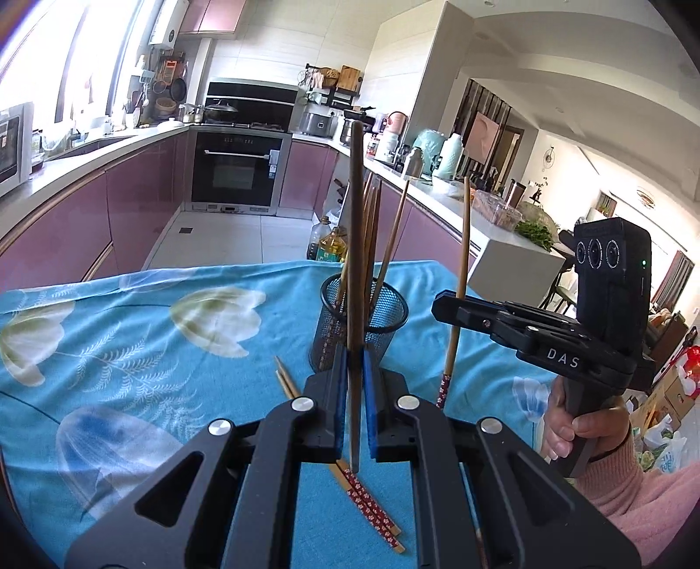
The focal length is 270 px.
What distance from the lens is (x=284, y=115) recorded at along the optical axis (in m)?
2.22

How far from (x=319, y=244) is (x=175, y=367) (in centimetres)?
153.7

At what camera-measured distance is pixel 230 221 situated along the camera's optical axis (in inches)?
83.72

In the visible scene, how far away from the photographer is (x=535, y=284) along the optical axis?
3.068 feet

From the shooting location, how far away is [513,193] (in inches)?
43.32

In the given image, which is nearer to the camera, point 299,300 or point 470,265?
point 299,300

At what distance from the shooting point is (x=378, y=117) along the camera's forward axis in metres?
1.79

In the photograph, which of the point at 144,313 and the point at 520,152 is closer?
the point at 144,313

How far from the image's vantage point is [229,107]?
1834 mm

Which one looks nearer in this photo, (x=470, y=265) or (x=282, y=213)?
(x=470, y=265)

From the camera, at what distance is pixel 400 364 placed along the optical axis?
336mm

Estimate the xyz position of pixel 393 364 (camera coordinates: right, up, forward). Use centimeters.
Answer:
(5.2, -10.5, 33.4)

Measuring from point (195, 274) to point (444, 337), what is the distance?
39.5 cm

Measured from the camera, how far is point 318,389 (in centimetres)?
9.1

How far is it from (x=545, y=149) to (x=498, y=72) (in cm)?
231.8

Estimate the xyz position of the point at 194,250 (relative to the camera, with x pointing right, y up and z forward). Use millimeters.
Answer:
(-1114, 225, 1648)

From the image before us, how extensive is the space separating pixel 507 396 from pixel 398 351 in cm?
18.3

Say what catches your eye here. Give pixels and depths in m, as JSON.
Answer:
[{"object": "blue tablecloth", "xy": [131, 332], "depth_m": 0.238}, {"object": "cup", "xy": [385, 315], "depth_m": 0.301}]
